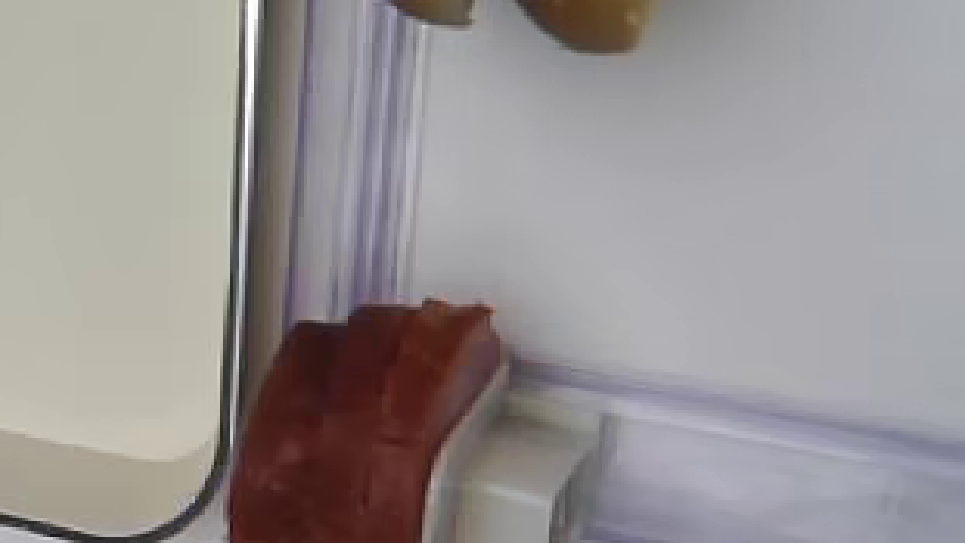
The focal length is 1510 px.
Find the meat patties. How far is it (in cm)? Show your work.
Pixel: (352, 476)
Opposite edges: (243, 441), (458, 499)
Size in pixels = sqrt((458 - 243)^2 + (499 - 441)^2) = 223 px
Physical size ≈ 3.7 cm
Depth = focal length * physical size / size in pixels = 1510 * 3.7 / 223 = 25.1 cm
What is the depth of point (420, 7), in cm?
21.7
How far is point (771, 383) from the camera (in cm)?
27.8
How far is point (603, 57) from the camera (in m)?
0.276
